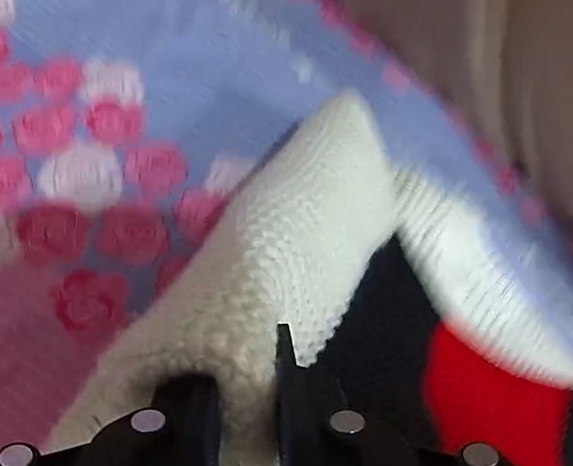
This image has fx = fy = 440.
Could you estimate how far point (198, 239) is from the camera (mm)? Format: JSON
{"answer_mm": 193}
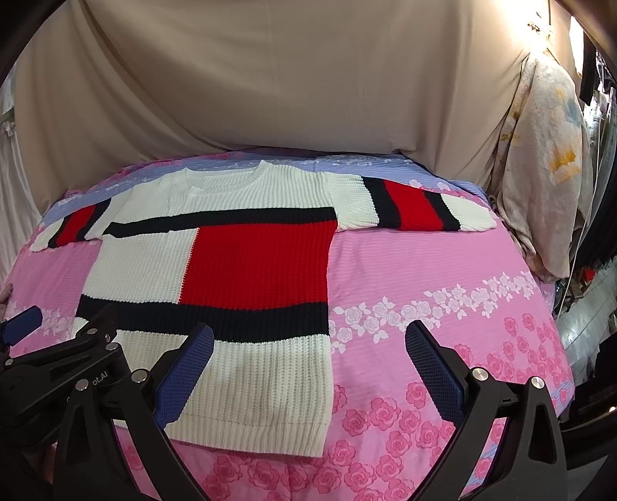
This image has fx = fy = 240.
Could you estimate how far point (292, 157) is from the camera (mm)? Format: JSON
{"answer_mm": 570}
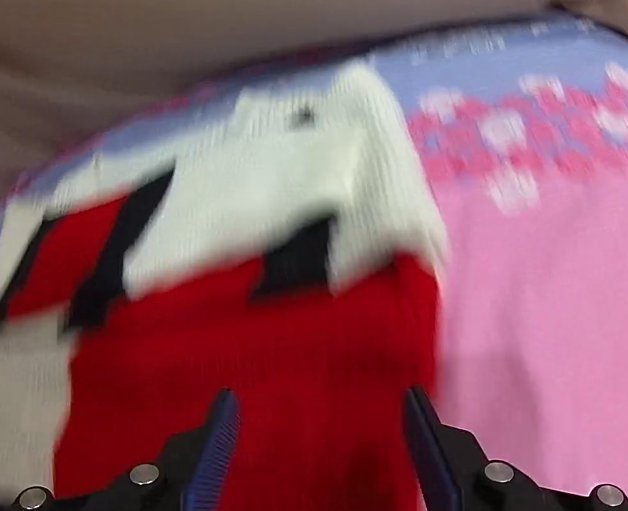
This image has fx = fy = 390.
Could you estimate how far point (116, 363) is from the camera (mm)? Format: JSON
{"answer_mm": 202}
